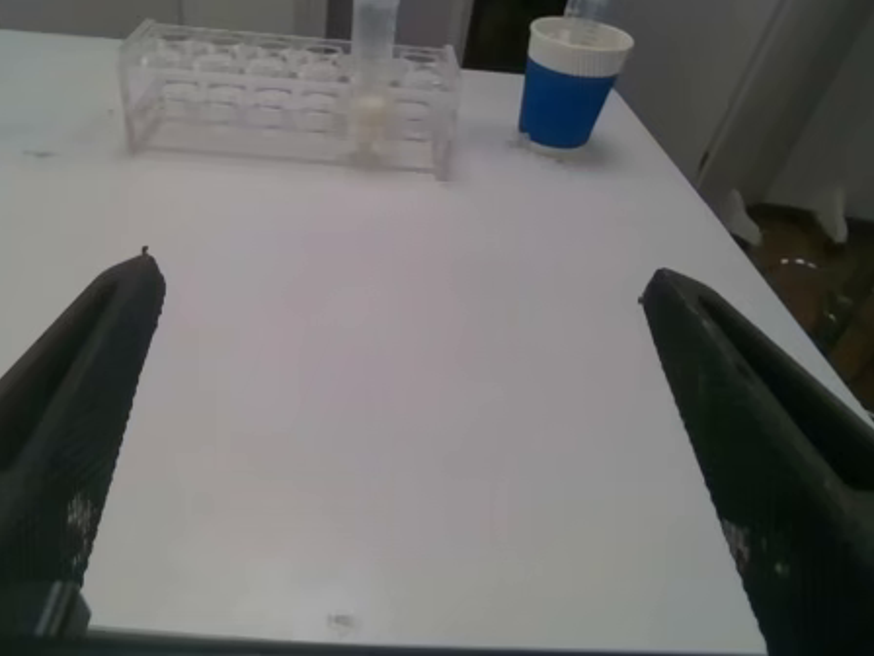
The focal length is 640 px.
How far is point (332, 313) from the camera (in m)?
0.349
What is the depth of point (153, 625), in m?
0.216
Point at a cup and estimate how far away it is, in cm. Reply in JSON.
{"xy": [578, 47], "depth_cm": 45.3}
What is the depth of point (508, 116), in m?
0.571
